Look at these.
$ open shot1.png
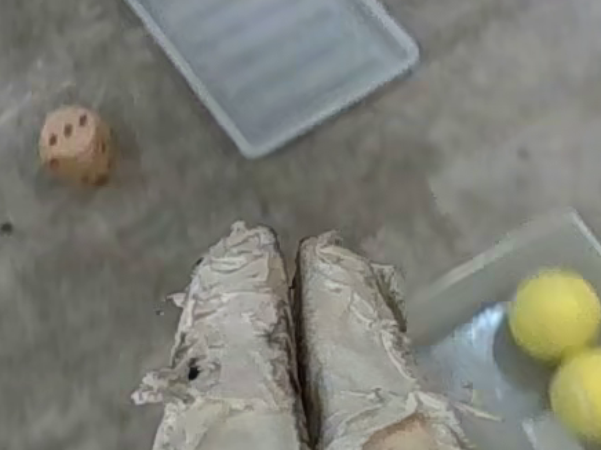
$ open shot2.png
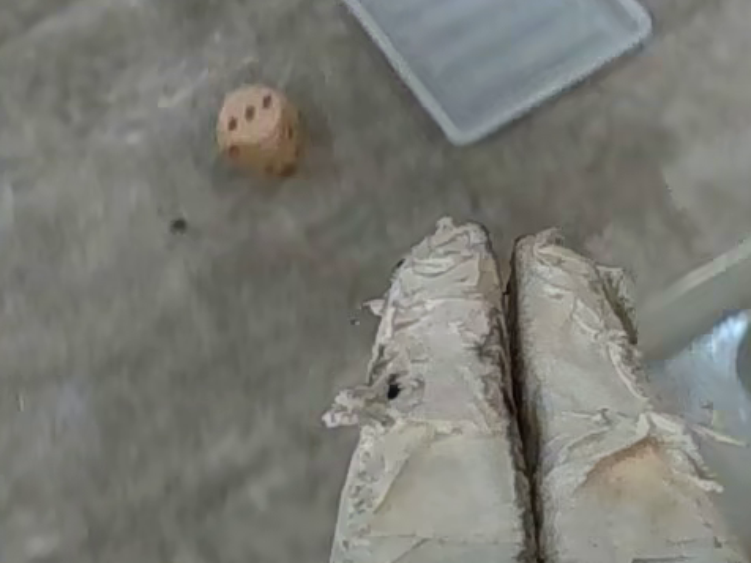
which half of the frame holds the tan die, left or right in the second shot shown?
left
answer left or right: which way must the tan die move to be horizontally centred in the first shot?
right
